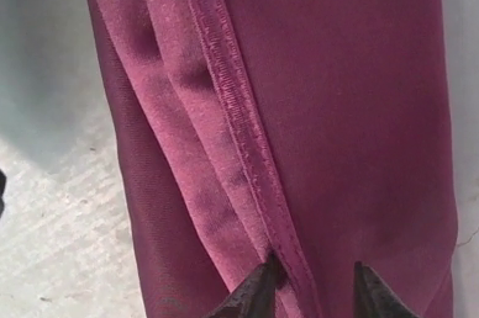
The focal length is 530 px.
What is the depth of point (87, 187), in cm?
16.1
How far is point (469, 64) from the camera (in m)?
0.156
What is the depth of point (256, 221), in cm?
14.4
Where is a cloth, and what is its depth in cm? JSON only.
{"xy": [268, 27], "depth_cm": 12.9}
